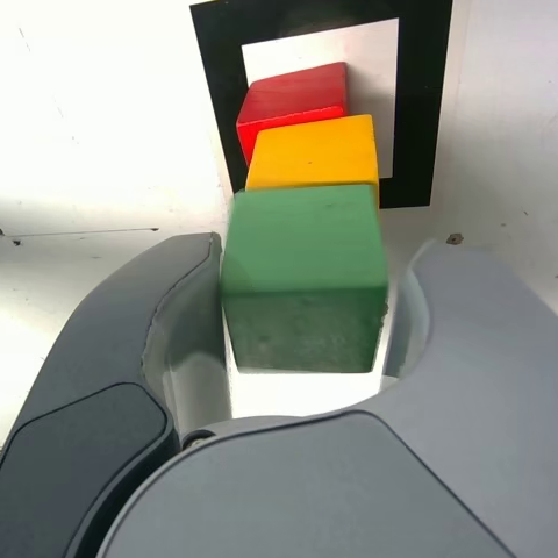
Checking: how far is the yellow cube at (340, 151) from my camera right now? 143 mm.
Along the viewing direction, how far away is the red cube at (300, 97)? 171 mm.
